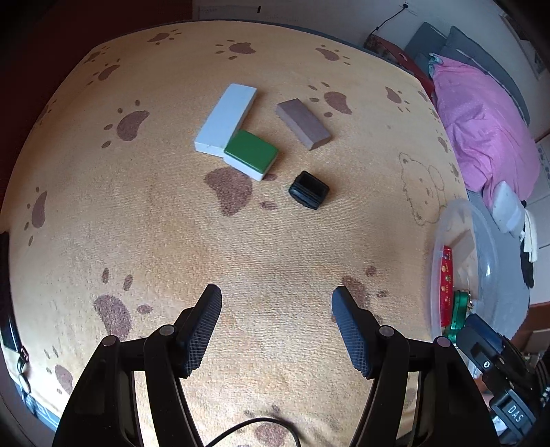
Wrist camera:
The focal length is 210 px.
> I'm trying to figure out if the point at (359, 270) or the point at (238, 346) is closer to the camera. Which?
The point at (238, 346)
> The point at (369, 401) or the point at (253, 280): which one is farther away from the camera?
The point at (253, 280)
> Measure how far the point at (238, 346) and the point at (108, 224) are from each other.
Approximately 15.4 cm
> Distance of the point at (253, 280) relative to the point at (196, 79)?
Approximately 23.8 cm
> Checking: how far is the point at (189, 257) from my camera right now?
Approximately 15.7 cm
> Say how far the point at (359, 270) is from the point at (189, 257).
Approximately 14.8 cm
